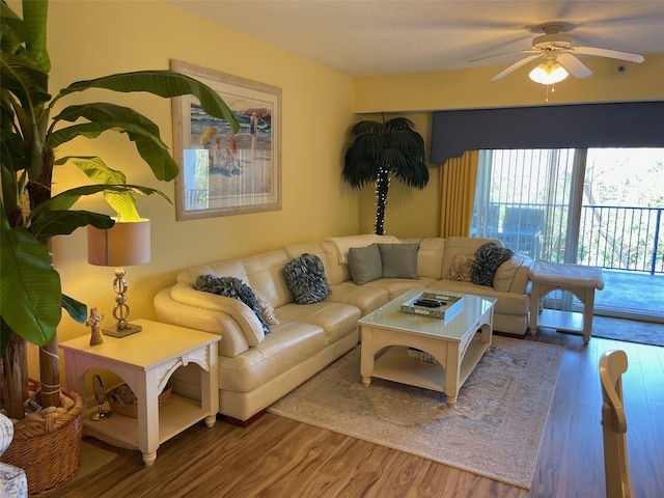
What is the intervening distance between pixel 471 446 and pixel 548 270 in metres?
2.48

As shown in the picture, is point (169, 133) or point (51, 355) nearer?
point (51, 355)

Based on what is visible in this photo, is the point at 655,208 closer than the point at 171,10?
No

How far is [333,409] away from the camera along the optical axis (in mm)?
3219

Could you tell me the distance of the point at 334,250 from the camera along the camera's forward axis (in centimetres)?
498

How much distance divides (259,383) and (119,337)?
2.84 ft

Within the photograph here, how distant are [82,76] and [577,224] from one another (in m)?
4.92

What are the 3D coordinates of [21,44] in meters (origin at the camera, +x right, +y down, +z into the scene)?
(-1.30, -0.86, 2.05)

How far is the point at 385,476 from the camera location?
253 centimetres

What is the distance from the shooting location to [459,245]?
5371mm

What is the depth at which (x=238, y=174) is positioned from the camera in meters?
4.16

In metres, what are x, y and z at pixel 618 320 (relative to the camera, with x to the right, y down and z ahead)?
(3.12, 0.77, 5.32)

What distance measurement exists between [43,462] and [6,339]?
0.62 metres

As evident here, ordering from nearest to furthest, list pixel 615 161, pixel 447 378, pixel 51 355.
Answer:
1. pixel 51 355
2. pixel 447 378
3. pixel 615 161

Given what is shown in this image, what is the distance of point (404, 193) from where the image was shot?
617 cm

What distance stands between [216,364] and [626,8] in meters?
3.55

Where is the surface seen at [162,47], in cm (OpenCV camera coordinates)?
(-116, -138, 335)

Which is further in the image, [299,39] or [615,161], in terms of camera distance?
[615,161]

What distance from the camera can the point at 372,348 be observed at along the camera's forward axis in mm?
3512

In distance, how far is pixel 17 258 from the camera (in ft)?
5.93

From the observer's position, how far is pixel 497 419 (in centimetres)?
310

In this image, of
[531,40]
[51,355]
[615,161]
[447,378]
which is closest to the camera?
[51,355]

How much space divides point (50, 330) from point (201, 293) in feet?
4.61
